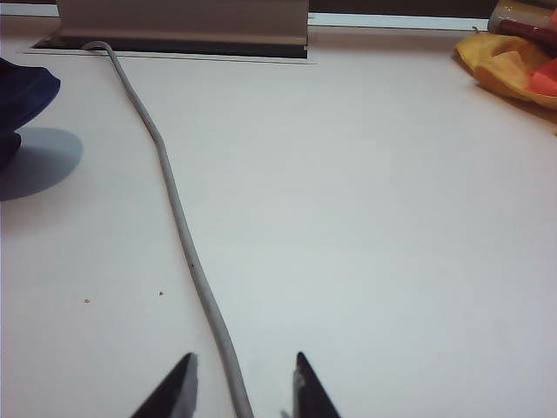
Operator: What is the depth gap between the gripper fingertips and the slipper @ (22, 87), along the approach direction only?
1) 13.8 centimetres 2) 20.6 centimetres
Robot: 2) 20.6 centimetres
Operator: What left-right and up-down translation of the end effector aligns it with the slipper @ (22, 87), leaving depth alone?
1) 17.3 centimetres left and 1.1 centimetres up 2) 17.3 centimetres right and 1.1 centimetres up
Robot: 1) 17.3 centimetres left and 1.1 centimetres up
